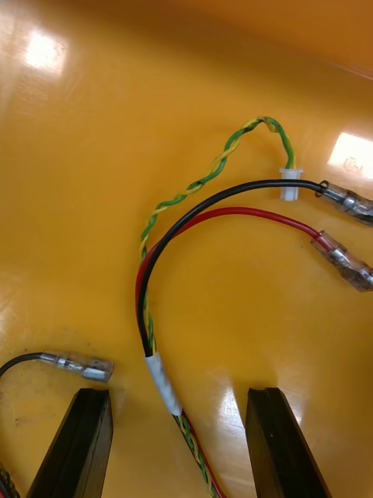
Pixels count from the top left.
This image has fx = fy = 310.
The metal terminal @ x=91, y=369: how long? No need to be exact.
2 centimetres
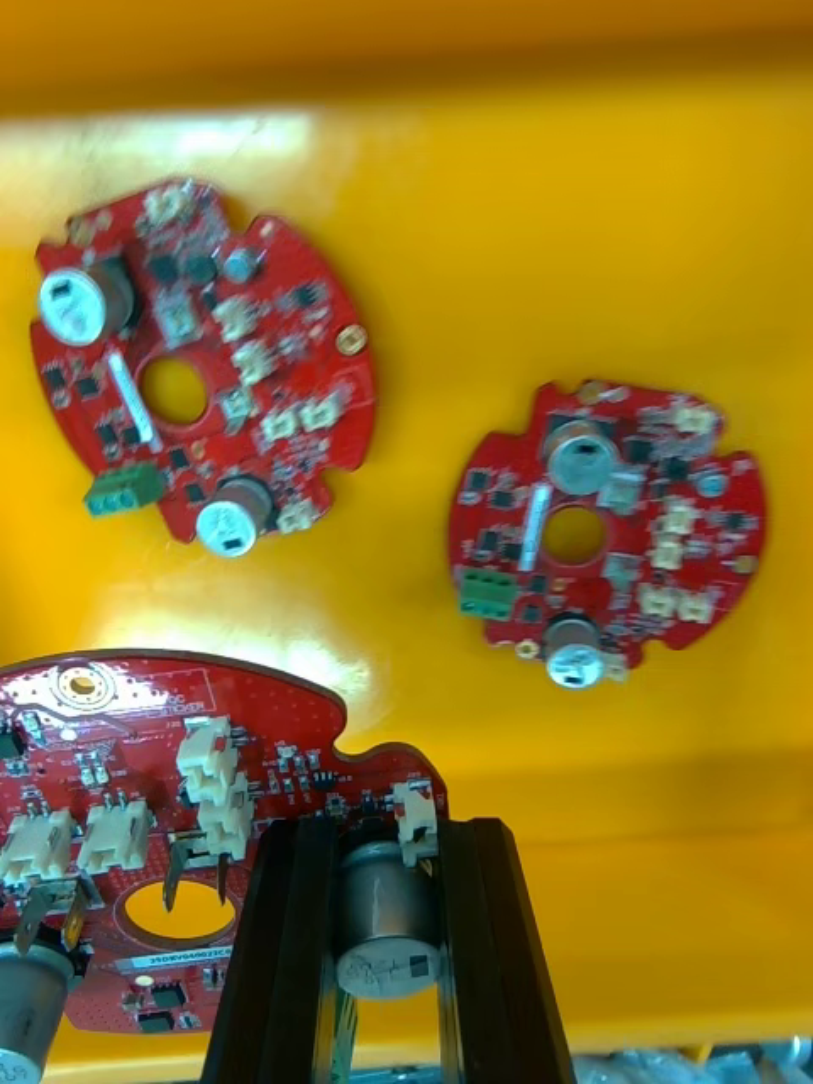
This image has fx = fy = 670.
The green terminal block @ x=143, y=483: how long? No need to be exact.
2 centimetres
